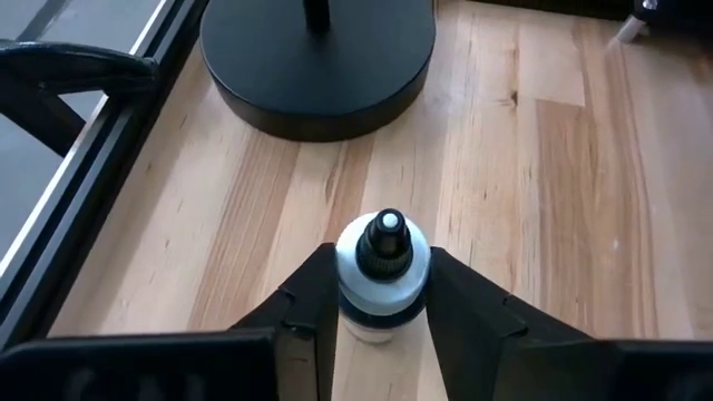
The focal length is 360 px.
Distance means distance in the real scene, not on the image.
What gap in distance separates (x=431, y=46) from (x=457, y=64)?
0.123 ft

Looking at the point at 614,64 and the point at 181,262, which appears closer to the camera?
the point at 181,262

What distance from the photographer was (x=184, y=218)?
0.205 metres

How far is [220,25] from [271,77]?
0.187 feet

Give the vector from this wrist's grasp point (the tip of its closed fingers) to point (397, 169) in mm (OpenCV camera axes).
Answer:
(13, -40, 110)

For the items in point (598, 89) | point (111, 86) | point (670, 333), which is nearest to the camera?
point (670, 333)

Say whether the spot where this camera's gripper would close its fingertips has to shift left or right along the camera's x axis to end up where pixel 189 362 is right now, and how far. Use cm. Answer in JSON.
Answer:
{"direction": "left", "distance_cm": 2.7}

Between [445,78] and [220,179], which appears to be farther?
[445,78]

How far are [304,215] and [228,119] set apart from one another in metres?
0.085

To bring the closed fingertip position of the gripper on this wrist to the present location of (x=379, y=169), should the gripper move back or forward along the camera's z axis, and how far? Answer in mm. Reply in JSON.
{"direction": "forward", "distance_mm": 110}

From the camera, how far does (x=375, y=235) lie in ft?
0.281

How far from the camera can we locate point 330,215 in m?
0.207

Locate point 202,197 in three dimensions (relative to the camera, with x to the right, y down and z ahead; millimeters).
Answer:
(-92, -3, 211)

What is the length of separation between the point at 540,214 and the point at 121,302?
235mm

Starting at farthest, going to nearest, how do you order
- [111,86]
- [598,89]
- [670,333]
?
[598,89] > [111,86] > [670,333]

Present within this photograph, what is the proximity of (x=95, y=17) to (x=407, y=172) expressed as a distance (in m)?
1.784

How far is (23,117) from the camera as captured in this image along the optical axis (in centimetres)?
21.9

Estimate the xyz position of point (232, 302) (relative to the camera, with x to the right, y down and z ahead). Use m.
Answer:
(-0.066, 0.052, 0.187)

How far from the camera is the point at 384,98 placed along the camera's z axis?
0.210 meters

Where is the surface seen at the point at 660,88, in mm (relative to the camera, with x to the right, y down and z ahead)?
(208, -79, 246)

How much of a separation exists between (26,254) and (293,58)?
0.176 m

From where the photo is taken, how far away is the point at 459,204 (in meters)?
0.211

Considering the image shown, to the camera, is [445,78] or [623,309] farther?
[445,78]

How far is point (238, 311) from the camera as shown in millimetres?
186

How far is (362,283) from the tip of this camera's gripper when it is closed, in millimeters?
18

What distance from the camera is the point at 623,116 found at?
237mm

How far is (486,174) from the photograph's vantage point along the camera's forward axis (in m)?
0.219
